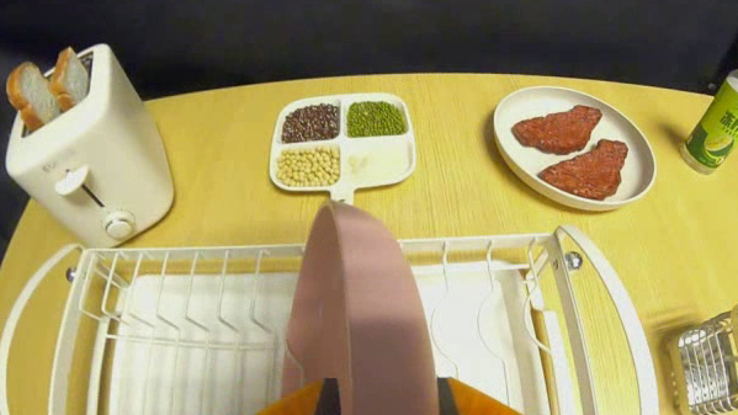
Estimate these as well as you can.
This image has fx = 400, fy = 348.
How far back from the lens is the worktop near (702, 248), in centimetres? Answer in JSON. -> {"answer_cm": 34.0}
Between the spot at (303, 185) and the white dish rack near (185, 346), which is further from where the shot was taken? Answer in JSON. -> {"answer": "spot at (303, 185)"}
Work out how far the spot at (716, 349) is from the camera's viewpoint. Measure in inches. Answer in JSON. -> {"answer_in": 9.7}
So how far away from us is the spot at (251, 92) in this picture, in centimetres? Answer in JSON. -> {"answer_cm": 52.0}
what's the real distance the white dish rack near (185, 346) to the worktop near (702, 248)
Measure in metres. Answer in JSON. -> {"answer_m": 0.539}
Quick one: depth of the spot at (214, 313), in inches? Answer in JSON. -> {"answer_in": 12.2}
